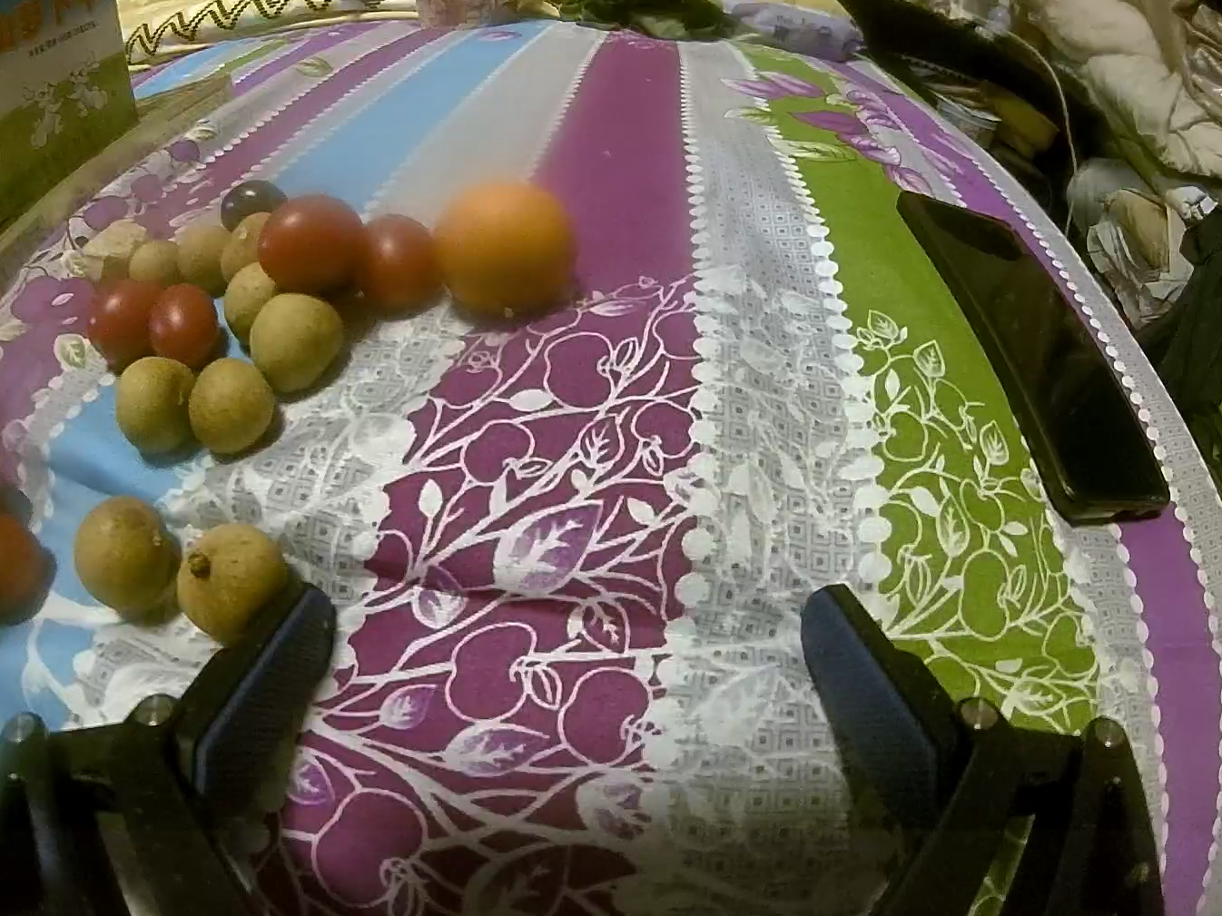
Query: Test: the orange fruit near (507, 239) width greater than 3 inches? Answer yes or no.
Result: No.
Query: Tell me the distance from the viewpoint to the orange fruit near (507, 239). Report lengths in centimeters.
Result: About 13.7 centimeters.
